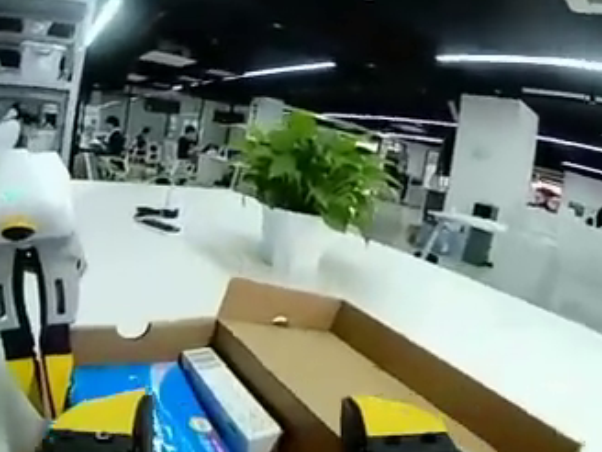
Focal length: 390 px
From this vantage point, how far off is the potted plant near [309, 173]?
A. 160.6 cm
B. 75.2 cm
B
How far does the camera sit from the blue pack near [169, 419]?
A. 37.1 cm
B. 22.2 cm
B
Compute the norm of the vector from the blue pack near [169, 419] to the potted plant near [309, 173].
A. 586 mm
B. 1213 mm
A
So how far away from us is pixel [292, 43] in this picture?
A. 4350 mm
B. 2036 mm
A
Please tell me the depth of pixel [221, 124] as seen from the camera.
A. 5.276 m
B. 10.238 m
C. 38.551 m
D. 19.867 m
A
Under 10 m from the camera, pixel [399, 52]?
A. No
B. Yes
B
